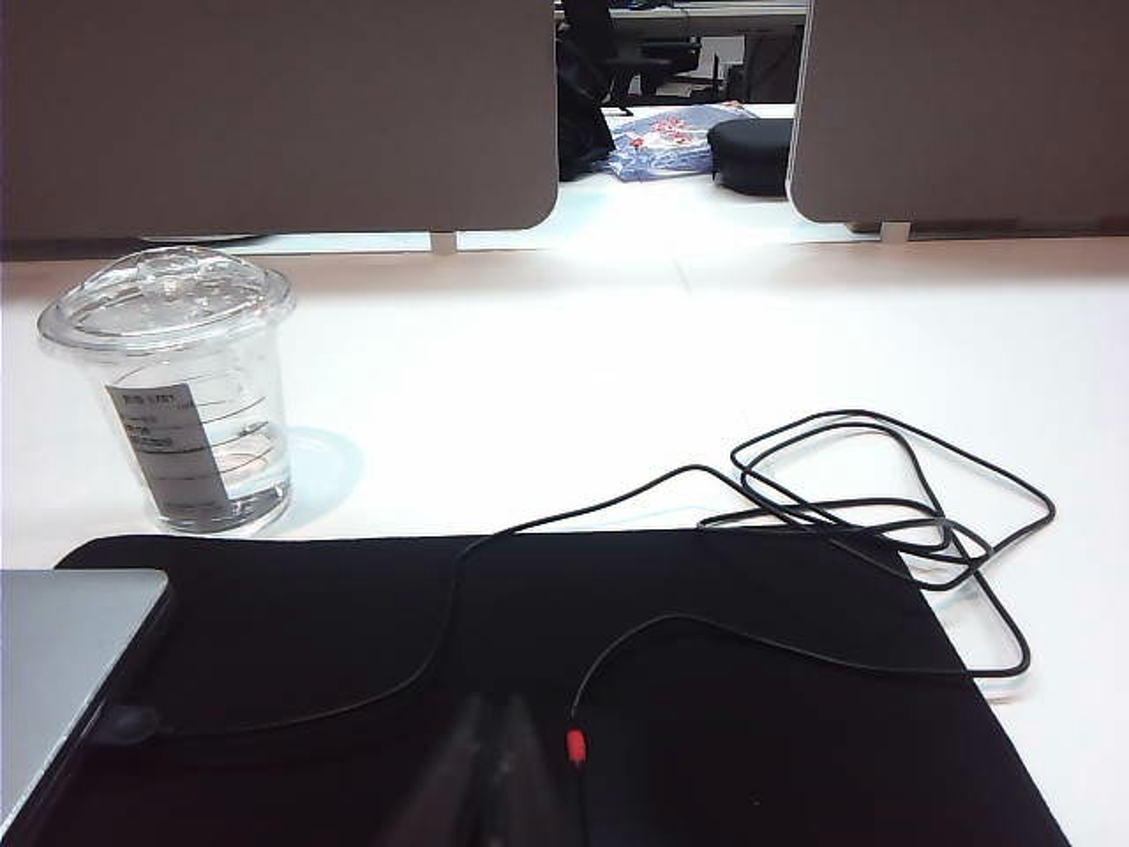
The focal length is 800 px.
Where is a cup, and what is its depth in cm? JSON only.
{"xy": [170, 327], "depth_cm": 31.0}
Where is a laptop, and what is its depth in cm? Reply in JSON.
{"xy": [76, 627], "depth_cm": 28.2}
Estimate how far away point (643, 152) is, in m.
0.93
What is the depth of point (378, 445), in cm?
42.9
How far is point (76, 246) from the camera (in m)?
0.71
